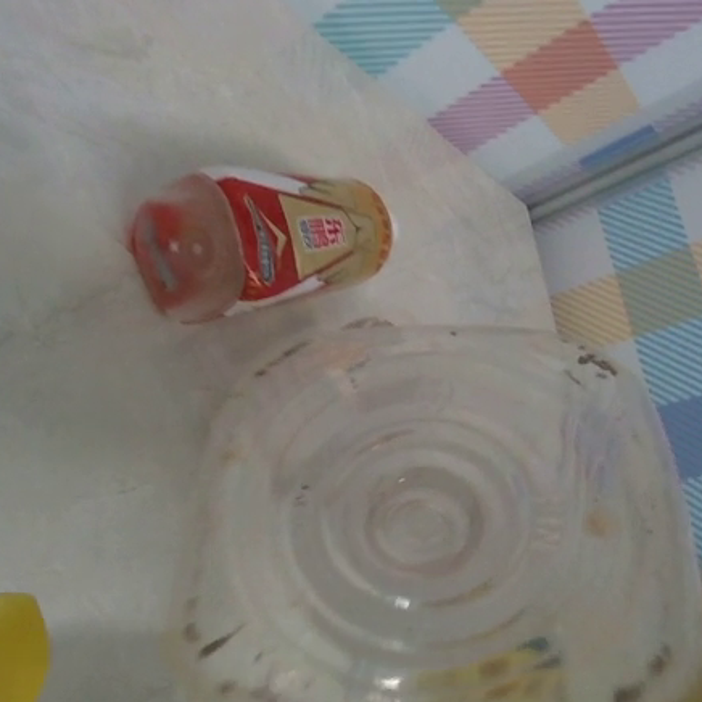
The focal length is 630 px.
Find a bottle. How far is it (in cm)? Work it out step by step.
Position in the image: (234, 240)
Endpoints: (245, 170), (278, 301)
Apparent span = sqrt((278 - 245)^2 + (301 - 170)^2) = 135 px
Physical span: about 5.9 cm
Distance = focal length * physical span / apparent span = 630 * 5.9 / 135 = 27.5 cm
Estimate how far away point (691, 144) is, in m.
0.719
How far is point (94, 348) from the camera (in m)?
0.270
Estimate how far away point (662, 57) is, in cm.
61.7
